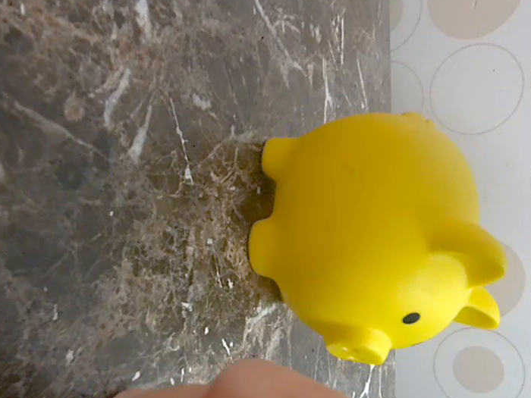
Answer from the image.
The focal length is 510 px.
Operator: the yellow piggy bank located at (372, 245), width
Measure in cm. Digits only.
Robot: 10.4
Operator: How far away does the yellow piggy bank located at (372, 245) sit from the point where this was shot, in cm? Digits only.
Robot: 22.1
